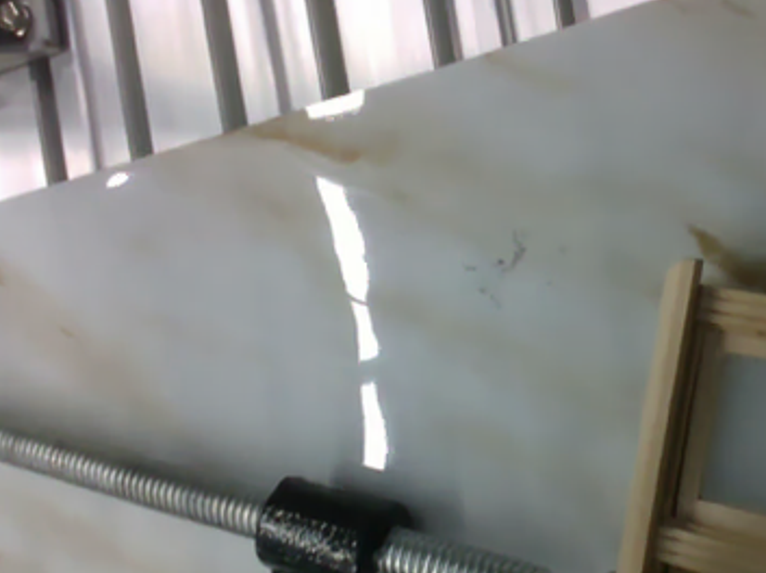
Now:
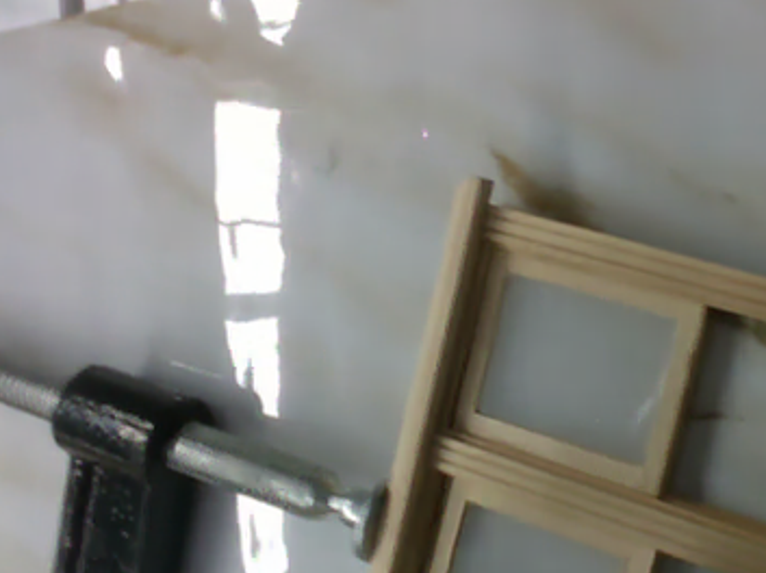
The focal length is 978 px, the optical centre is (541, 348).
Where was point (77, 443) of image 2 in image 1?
[279, 558]
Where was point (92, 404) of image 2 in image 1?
[293, 517]
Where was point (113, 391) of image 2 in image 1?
[314, 503]
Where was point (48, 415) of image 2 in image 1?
[250, 532]
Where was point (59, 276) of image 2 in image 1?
[241, 389]
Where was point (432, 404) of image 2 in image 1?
[657, 494]
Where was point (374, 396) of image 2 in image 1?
[582, 487]
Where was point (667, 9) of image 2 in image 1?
out of view
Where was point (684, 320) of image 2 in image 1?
out of view
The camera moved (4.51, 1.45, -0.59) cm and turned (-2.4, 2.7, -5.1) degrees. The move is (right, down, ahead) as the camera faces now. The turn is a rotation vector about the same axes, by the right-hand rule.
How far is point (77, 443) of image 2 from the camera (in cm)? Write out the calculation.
In image 1: (279, 558)
Lens distortion: small
With the camera's turn undone = (279, 558) rotated by (2.4, -2.7, 5.1) degrees = (215, 492)
Shift in x = 215 - 77 = 138 px
Pixels from centre = 215 - 541 = -326 px
Depth = (focal length * move right - pixels from centre * move ahead) / shift = (978 * 4.51 - (-326) * (-0.59)) / 138 = (4410.78 - 192.34) / 138 = 4218.44 / 138 = 30.6 cm
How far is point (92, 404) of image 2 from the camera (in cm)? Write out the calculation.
In image 1: (293, 517)
Lens distortion: small
With the camera's turn undone = (293, 517) rotated by (2.4, -2.7, 5.1) degrees = (233, 452)
Shift in x = 233 - 92 = 141 px
Pixels from centre = 233 - 541 = -308 px
Depth = (focal length * move right - pixels from centre * move ahead) / shift = (978 * 4.51 - (-308) * (-0.59)) / 141 = (4410.78 - 181.72) / 141 = 4229.06 / 141 = 30.0 cm
